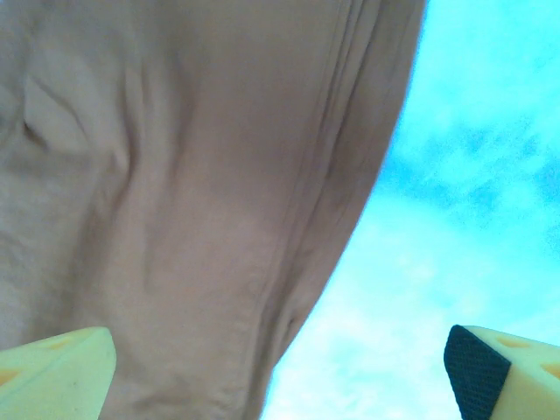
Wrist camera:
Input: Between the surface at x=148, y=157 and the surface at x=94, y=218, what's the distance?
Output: Roughly 5.4 cm.
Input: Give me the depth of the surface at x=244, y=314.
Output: Looks like 23.7 cm.
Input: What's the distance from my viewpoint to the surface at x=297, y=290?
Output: About 24.2 cm from the camera.
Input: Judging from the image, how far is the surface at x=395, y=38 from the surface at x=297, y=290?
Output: Roughly 20.4 cm.
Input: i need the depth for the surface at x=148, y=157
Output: Roughly 23.1 cm.
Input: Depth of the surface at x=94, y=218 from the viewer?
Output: Roughly 22.9 cm.
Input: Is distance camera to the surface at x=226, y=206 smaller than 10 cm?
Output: no
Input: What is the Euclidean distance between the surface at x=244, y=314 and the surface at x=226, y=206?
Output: That's roughly 7.6 cm.
